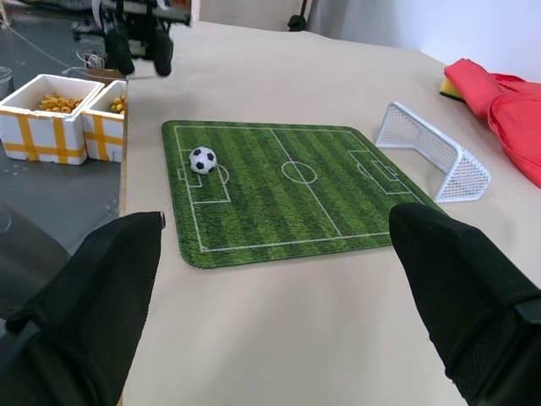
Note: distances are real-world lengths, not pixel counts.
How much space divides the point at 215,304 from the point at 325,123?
0.958 ft

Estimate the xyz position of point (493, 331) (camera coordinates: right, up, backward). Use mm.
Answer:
(42, -24, -61)

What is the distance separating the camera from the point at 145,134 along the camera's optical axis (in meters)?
0.317

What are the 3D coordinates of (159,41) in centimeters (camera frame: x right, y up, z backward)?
(-9.4, 14.1, -29.3)

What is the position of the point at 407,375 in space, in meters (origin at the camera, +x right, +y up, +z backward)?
(0.072, -0.089, -0.168)

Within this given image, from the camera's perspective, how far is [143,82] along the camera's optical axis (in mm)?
422

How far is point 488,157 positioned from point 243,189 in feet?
1.140

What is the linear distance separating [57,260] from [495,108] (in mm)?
651

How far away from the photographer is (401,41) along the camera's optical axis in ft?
3.447

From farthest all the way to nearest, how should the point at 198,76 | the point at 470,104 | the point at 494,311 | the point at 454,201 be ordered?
1. the point at 470,104
2. the point at 198,76
3. the point at 454,201
4. the point at 494,311

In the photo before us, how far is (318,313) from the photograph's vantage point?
19.0 centimetres

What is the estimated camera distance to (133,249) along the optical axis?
7.7 centimetres

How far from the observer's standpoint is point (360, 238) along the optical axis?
0.811 feet

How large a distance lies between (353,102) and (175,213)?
364 mm

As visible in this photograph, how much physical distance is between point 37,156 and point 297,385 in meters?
1.577

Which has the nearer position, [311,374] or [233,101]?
[311,374]

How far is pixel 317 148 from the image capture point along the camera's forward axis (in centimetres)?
35.6

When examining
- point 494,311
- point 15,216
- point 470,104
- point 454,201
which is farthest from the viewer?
point 470,104

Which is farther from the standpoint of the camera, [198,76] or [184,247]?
[198,76]

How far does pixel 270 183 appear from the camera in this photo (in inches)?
11.31

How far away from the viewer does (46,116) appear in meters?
1.268

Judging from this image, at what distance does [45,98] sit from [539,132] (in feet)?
5.811

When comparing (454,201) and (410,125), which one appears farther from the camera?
(410,125)
